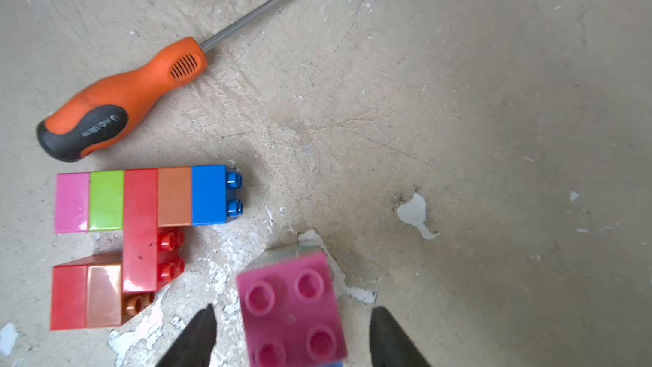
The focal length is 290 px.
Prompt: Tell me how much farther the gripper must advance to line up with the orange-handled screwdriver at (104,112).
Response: 10.0 cm

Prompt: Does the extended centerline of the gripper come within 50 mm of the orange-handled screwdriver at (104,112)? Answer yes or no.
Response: no

